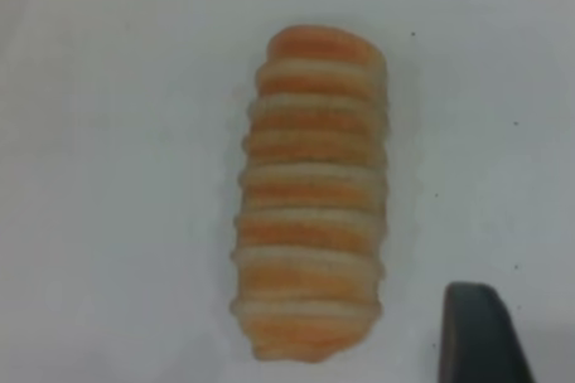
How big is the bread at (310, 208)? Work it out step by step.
Real span ≈ 14.1 cm
Edges: (303, 360), (319, 26)
Span in the image = sqrt((319 - 303)^2 + (360 - 26)^2) = 334 px
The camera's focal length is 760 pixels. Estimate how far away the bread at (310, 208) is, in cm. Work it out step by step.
Depth = focal length * real span / span in the image = 760 * 14.1 / 334 = 32.1 cm
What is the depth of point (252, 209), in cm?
31.6
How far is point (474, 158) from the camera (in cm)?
35.1
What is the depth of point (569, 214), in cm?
33.9
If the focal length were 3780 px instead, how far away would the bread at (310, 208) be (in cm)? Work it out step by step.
Depth = focal length * real span / span in the image = 3780 * 14.1 / 334 = 159.6 cm
